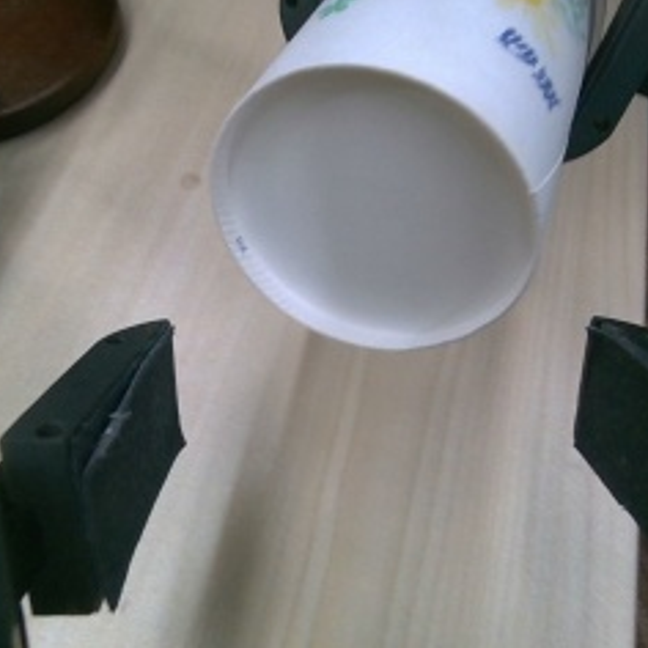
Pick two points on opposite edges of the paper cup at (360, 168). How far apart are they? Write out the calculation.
True size ≈ 5.3 cm
Edges: (212, 168), (556, 168)
Size in the image = 556 - 212 = 344 px
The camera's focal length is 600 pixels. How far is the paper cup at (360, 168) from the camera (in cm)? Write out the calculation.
Depth = focal length * true size / size in the image = 600 * 5.3 / 344 = 9.2 cm
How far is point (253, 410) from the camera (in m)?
0.159
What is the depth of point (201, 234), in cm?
18.0
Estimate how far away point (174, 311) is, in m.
0.168
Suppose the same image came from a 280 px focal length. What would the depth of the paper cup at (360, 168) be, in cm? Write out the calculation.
Depth = focal length * true size / size in the image = 280 * 5.3 / 344 = 4.3 cm
